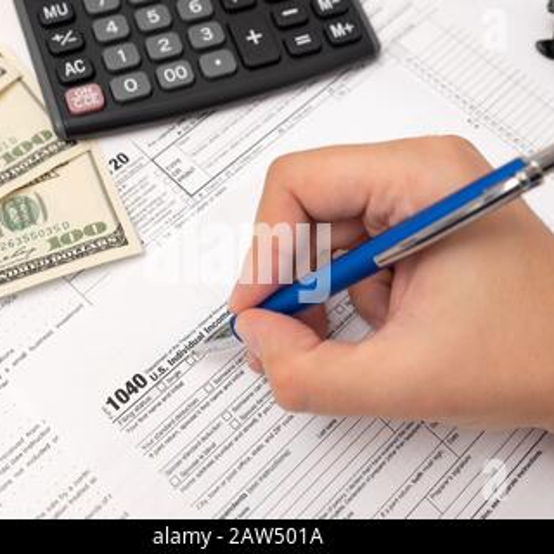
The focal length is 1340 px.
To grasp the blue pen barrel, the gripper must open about 1.0cm.
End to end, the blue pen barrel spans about 9.5cm.
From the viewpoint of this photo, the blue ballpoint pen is 40.8cm away.
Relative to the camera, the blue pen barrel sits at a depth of 41.8cm.
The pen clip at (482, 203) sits 39.1cm from the camera.
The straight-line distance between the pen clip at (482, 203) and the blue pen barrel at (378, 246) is 4.0cm.
